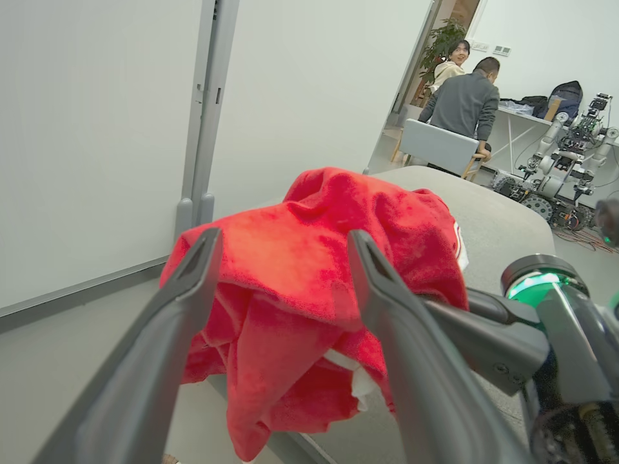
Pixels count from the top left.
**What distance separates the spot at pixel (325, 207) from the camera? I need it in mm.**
137 mm

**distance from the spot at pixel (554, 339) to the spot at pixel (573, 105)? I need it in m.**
4.093 m

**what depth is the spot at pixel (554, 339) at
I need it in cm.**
13.9 cm

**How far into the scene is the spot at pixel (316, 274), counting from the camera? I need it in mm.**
118 mm

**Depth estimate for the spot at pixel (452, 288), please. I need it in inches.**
5.6 in

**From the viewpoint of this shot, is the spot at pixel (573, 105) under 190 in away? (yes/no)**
yes

